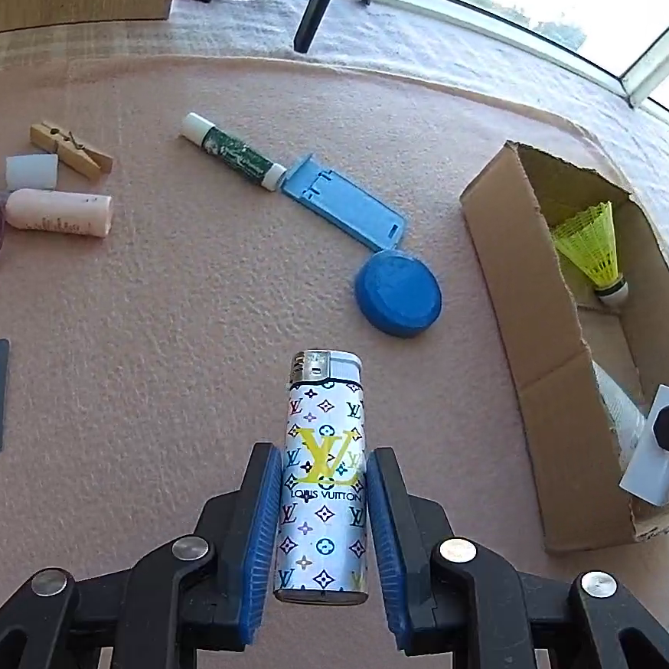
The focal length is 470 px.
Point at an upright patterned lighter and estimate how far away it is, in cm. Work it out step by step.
Location: (323, 478)
Edges: (282, 477), (365, 477)
Apparent span = 365 - 282 = 83 px
Physical span ~ 2.0 cm
Distance = focal length * physical span / apparent span = 470 * 2.0 / 83 = 11.3 cm
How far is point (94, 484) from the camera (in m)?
0.174
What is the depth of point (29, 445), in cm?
17.0
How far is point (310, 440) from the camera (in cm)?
11.5
